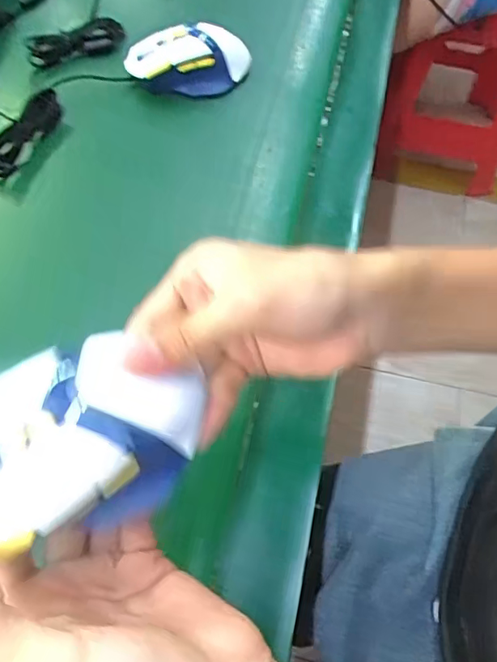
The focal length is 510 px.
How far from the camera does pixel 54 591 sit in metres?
0.209

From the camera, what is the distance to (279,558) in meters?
0.314

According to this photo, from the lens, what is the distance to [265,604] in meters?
0.301

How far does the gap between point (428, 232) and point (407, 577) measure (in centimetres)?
126.4

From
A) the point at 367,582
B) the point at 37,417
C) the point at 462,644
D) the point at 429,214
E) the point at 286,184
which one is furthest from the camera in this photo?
the point at 429,214

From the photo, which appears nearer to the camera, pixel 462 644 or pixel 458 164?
pixel 462 644

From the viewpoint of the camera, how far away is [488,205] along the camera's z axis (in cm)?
137.0

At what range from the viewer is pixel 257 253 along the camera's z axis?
252 millimetres

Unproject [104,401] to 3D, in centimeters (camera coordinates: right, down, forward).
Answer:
(-5.6, 2.7, 19.8)

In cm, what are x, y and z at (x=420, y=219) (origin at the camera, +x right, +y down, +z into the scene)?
(49.3, -31.9, 146.4)

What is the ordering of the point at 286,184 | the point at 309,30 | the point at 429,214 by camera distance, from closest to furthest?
the point at 286,184
the point at 309,30
the point at 429,214

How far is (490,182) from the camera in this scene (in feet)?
4.679

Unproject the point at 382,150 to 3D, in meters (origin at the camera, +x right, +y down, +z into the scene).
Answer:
(0.355, -0.477, 1.354)

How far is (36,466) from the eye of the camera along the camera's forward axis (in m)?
0.189

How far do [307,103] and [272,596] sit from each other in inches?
16.96

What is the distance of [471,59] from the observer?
58.17 inches

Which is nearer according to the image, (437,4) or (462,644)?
(462,644)

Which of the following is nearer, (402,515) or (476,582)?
(476,582)

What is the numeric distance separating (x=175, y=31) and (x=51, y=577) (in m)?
0.479

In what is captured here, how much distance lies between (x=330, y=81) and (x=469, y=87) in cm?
134.9

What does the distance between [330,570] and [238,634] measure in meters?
0.210

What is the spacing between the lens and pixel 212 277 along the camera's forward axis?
24.2 cm

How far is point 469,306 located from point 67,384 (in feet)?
0.664
